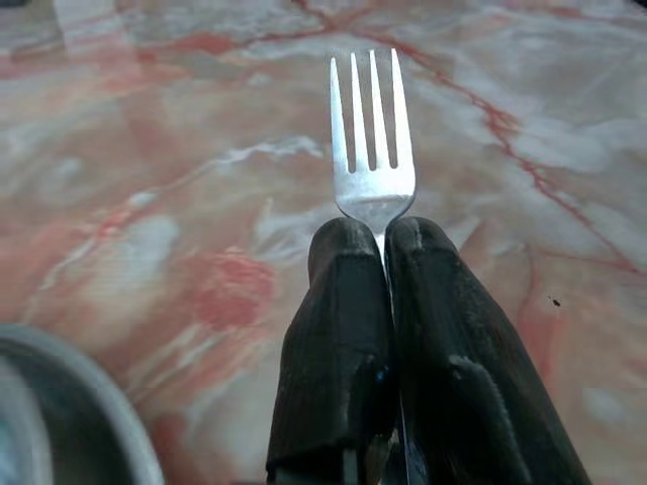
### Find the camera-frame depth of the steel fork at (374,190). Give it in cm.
11.4 cm

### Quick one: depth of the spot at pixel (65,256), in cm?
19.3 cm

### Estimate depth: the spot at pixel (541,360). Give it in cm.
15.0 cm

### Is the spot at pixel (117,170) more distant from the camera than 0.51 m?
nope

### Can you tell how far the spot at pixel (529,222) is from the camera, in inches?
7.8 in

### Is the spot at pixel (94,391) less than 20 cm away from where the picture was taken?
yep

